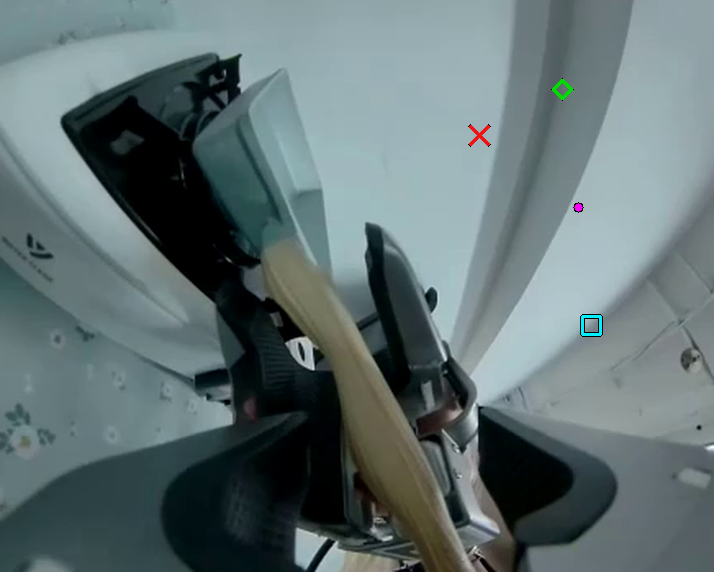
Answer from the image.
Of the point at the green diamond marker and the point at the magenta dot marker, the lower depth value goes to the point at the green diamond marker.
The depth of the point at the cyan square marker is 153.4 centimeters.
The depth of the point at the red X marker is 46.7 centimeters.
